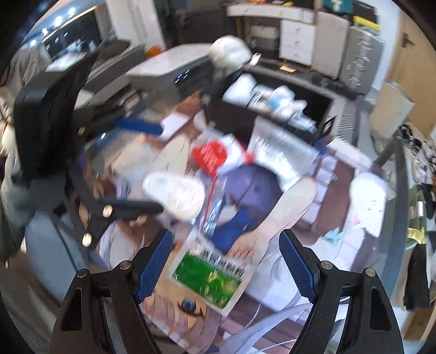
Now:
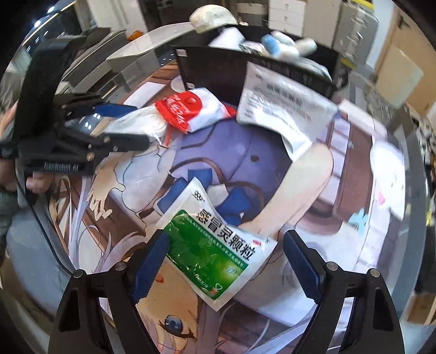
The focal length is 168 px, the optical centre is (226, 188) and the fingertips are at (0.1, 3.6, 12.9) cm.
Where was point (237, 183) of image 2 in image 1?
[243, 205]
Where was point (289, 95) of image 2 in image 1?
[283, 145]
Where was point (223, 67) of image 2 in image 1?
[237, 116]
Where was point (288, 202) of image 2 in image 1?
[279, 220]
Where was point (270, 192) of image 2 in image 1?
[266, 213]
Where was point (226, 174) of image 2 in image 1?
[235, 199]
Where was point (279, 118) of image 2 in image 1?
[276, 161]
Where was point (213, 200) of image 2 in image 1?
[225, 216]
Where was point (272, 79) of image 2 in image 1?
[272, 132]
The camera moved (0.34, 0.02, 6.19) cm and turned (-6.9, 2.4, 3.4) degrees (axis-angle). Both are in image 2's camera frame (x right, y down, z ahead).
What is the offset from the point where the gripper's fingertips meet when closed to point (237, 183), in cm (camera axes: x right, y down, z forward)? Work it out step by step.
Same point in image 1: (243, 205)
Lens distortion: small
Corrected for the turn = (243, 205) rotated by (6.9, -2.4, -3.4) degrees = (236, 184)
Parallax in x = 236 − 237 = -1 px, too small to triangulate
Depth ≈ 14.2 cm
Right of the camera = (x − centre x) × depth ÷ focal length = (237 − 226) × 14.2 ÷ 168 = 0.9 cm
Down from the camera = (y − centre y) × depth ÷ focal length = (183 − 188) × 14.2 ÷ 168 = -0.4 cm
From the fingertips = (right, down, depth) − fingertips = (0.9, -0.4, 14.2) − (0.1, 3.6, 12.9) = (0.8, -4.0, 1.3) cm
Is that point where the fingertips would close? no
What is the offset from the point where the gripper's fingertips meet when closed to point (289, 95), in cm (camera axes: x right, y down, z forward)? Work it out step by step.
Same point in image 1: (283, 145)
Lens distortion: too large to triangulate
Depth ≈ 11.8 cm
Right of the camera ≈ 5.3 cm
Down from the camera ≈ -7.9 cm
From the fingertips = (right, down, depth) − fingertips = (5.3, -7.9, 11.8) − (0.1, 3.6, 12.9) = (5.2, -11.5, -1.1) cm
Is that point where the fingertips would close? no
